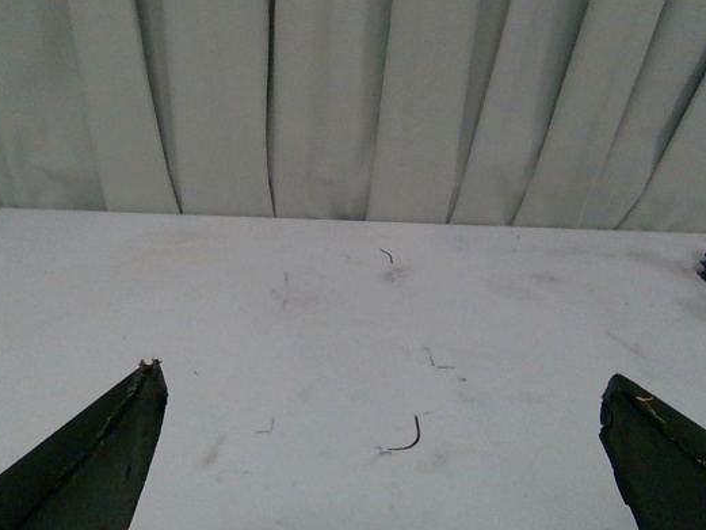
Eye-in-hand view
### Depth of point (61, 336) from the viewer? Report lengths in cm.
approximately 48.9 centimetres

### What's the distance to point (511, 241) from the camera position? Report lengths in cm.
approximately 68.9 centimetres

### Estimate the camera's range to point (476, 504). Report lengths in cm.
approximately 37.1 centimetres

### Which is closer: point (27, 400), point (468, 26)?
point (27, 400)

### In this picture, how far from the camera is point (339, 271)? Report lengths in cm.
approximately 60.7 centimetres

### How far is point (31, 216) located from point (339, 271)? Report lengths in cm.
approximately 41.1 centimetres

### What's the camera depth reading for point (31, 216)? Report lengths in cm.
approximately 67.5 centimetres

